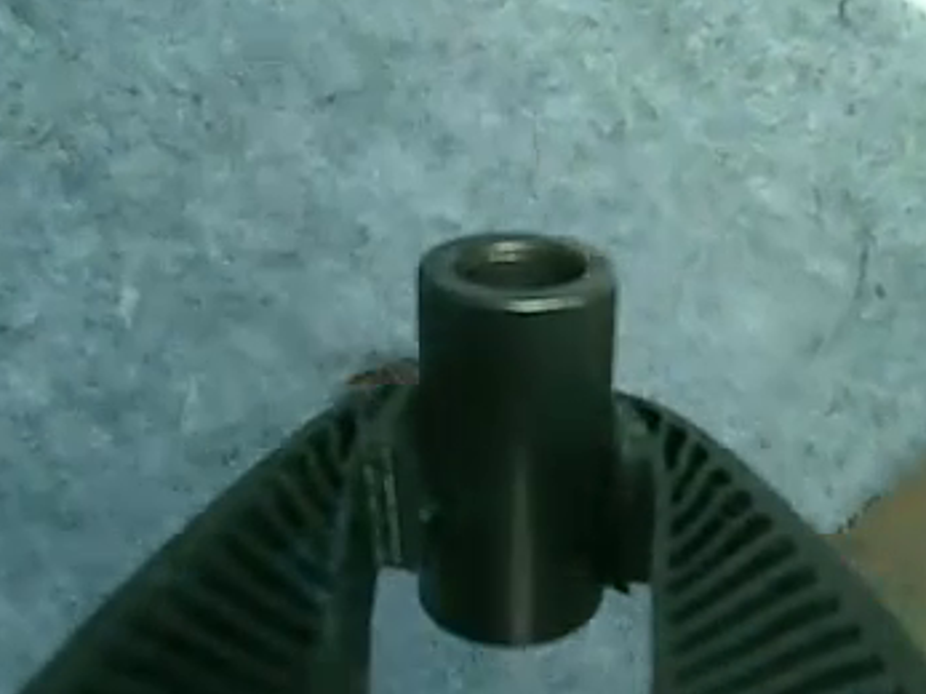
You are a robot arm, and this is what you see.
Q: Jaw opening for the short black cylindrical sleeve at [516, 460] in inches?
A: 0.7 inches
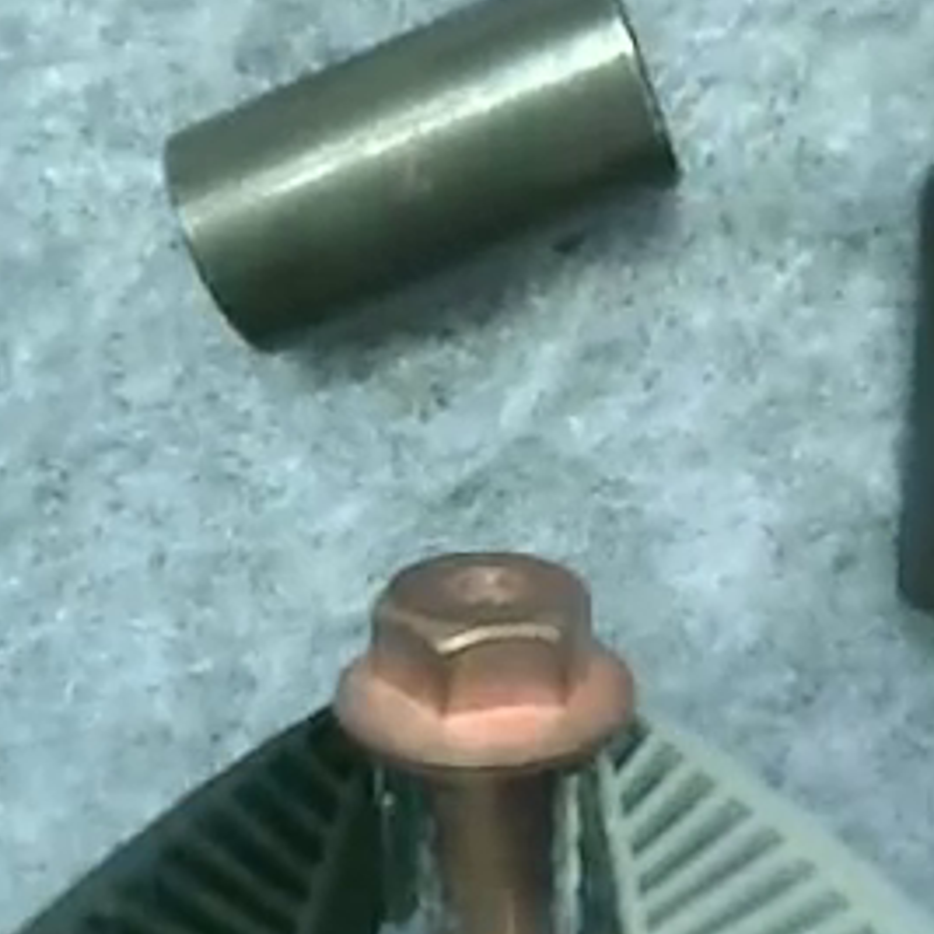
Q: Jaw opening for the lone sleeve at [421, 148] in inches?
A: 0.6 inches
